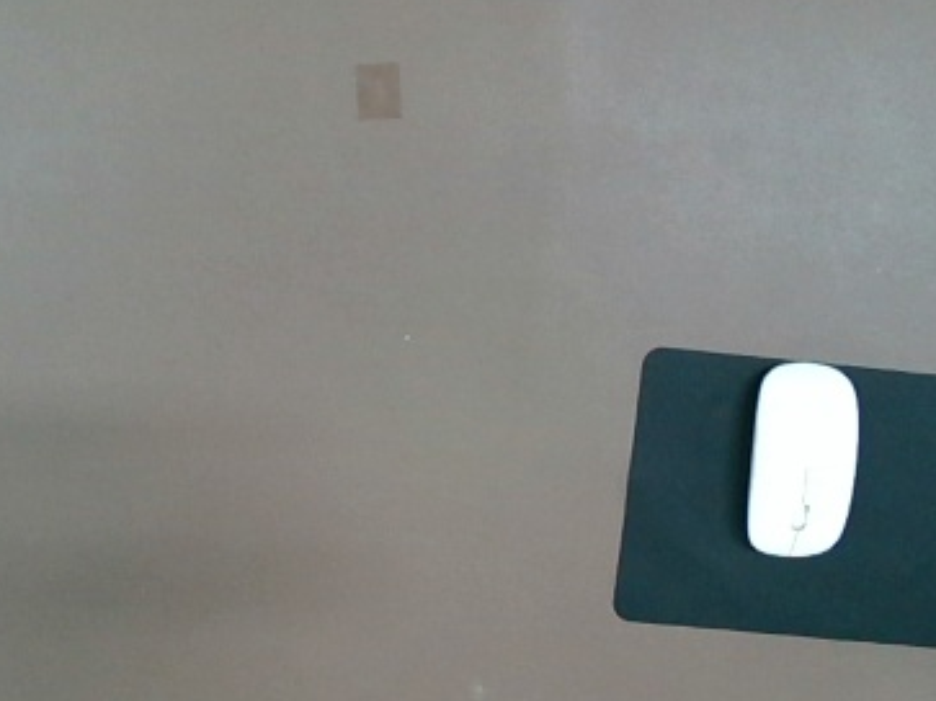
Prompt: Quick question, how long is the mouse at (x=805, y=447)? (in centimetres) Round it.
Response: 11 centimeters

